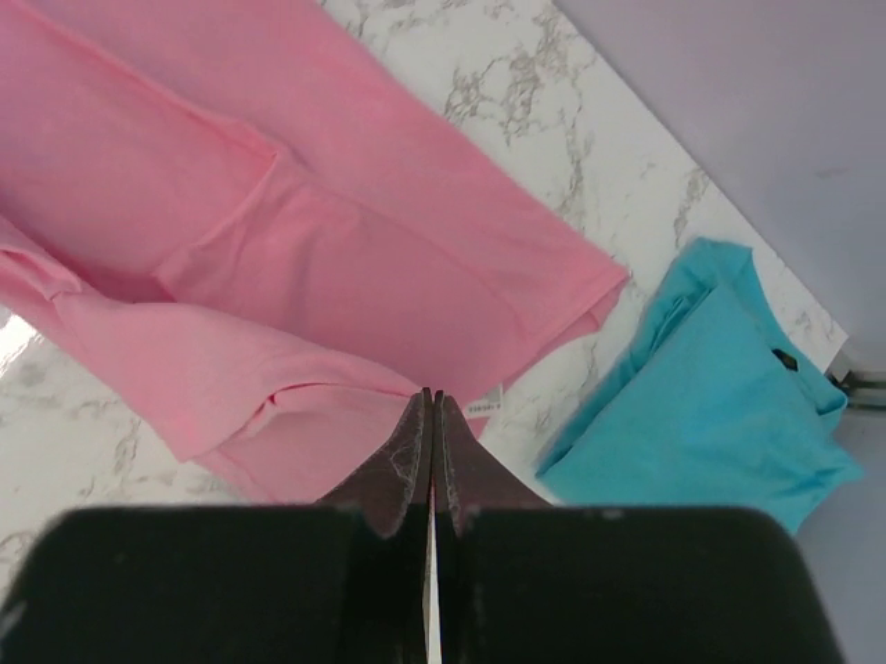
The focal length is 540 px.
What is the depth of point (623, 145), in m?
0.409
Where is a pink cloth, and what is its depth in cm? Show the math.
Pixel: (266, 273)
Opposite edges: (110, 383), (382, 69)
Size in the image = √((382 − 110)² + (383 − 69)²) = 415 px
Actual size ≈ 25.5 cm
Depth = focal length × actual size / size in the image = 540 × 25.5 / 415 = 33.2 cm
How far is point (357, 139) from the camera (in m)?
0.355
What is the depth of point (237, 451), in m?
0.298
